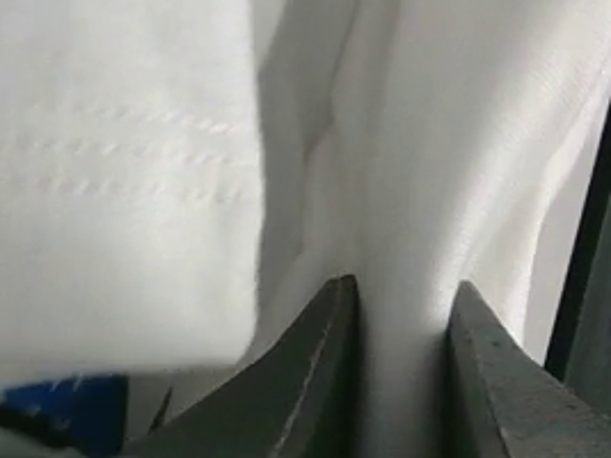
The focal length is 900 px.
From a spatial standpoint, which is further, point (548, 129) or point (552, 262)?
point (552, 262)

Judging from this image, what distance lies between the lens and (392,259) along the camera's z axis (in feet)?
0.439

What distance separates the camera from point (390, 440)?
126mm

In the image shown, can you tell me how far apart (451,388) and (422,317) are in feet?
0.063

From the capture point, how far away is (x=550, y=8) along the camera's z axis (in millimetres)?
134

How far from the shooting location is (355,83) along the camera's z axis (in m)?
0.159

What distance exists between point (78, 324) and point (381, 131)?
0.077m

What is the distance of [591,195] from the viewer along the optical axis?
394 mm

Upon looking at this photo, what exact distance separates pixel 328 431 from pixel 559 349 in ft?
1.064

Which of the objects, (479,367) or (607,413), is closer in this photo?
(479,367)

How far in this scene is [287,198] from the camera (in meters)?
0.158

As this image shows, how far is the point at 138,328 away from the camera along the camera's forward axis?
0.275ft

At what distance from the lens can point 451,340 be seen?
0.382ft

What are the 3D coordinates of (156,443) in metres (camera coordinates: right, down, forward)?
(-0.013, 0.020, 0.084)

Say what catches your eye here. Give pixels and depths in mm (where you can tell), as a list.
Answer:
- stitched hem (12, 147)
- white shirt (516, 46): 134 mm

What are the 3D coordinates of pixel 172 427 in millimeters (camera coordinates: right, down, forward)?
(-13, 19, 89)

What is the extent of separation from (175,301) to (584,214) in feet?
1.109

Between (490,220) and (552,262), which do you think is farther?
(552,262)
